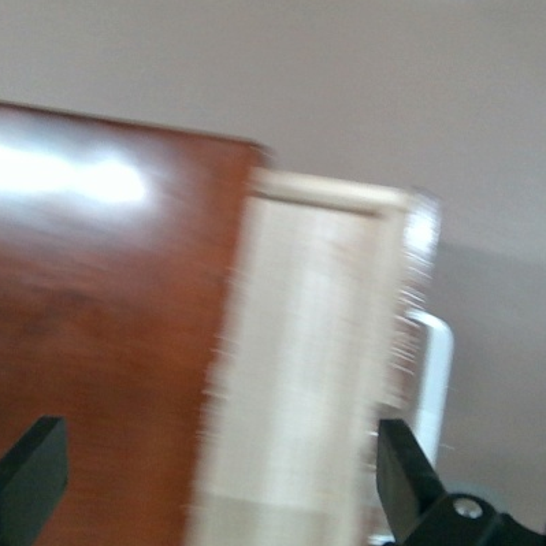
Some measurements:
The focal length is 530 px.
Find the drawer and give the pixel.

<312, 375>

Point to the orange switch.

no orange switch in view

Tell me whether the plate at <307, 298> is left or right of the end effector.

not visible

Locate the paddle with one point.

no paddle in view

